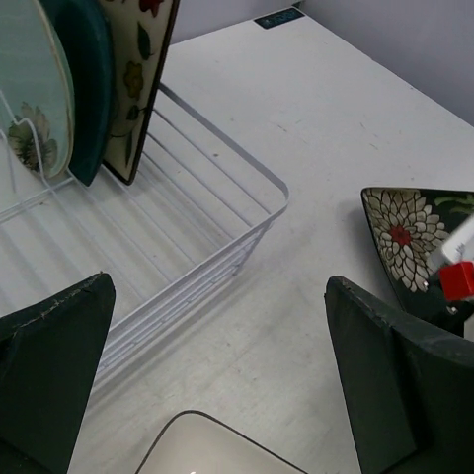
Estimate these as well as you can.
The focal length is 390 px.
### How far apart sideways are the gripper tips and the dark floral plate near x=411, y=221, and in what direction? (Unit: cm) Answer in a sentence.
The lateral offset of the dark floral plate near x=411, y=221 from the gripper fingertips is 20.1 cm to the right.

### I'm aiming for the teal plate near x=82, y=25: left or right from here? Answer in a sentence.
To reach the teal plate near x=82, y=25, the hand has to go left.

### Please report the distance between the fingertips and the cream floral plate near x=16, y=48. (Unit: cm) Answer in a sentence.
The gap between the jaw tips and the cream floral plate near x=16, y=48 is about 32.4 cm.

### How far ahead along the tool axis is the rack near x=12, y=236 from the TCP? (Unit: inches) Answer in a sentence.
Ignoring sideways offset, the rack near x=12, y=236 is ahead of the fingertips along the gripper's pointing direction by 6.3 in.

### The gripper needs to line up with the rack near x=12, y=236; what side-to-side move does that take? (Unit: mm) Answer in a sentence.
Lining my fingers up with the rack near x=12, y=236 takes a sideways move of 212 mm to the left.

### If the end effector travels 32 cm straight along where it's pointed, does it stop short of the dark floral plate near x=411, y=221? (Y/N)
N.

